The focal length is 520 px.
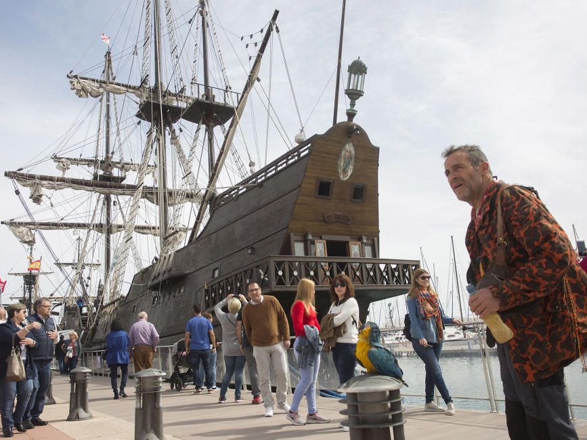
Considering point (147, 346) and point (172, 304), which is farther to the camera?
point (172, 304)

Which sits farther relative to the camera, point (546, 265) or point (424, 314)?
point (424, 314)

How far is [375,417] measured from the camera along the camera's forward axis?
2.93 meters

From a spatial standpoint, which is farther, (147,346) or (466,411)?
(147,346)

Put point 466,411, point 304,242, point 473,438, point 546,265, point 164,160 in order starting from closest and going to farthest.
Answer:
point 546,265
point 473,438
point 466,411
point 304,242
point 164,160

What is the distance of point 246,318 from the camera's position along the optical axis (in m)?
6.58

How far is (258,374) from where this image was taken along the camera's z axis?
6516 millimetres

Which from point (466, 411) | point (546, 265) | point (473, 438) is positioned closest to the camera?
point (546, 265)

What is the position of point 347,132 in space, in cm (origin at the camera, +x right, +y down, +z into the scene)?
(155, -251, 1489)

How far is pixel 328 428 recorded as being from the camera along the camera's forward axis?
17.9 ft

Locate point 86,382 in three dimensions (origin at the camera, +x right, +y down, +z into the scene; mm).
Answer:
(-2915, 2281, 7322)

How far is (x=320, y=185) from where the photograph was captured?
1490 cm

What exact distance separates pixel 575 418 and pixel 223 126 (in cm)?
2515

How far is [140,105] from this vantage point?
30.3 m

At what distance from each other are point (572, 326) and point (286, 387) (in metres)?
4.76

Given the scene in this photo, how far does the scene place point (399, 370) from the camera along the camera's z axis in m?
4.20

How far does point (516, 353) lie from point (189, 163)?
25.2m

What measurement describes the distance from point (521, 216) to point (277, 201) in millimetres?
13254

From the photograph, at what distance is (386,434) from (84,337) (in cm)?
3217

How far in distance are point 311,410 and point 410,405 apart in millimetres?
1526

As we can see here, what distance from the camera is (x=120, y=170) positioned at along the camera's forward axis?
144ft

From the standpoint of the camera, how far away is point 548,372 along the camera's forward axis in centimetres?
214

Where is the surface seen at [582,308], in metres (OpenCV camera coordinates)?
(1.26, 0.39, 2.27)
